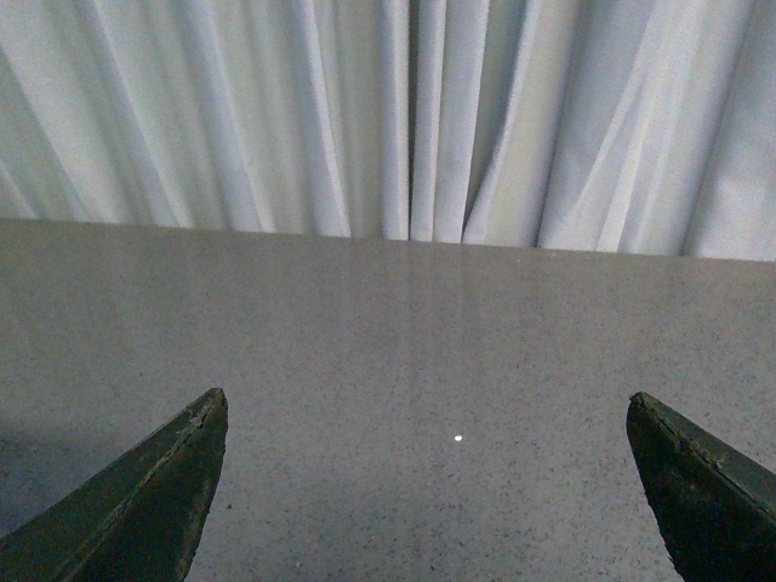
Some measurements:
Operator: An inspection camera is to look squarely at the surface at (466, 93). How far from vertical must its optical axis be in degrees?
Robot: Around 82 deg
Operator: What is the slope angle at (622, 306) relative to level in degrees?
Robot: Around 0 deg
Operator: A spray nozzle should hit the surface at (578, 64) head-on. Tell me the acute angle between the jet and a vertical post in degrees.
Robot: Around 88 deg
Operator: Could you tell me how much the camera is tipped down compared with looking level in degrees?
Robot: Around 32 deg
